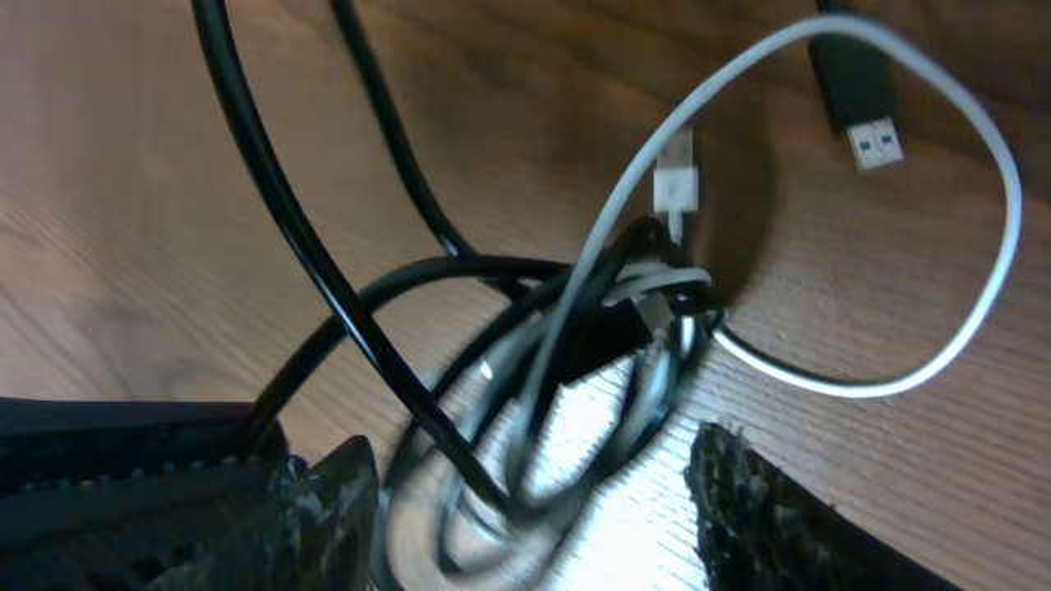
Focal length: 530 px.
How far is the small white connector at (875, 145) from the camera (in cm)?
15.1
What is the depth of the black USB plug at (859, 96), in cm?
14.9
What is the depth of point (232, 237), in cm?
28.4
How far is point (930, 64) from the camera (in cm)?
14.1
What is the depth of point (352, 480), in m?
0.086
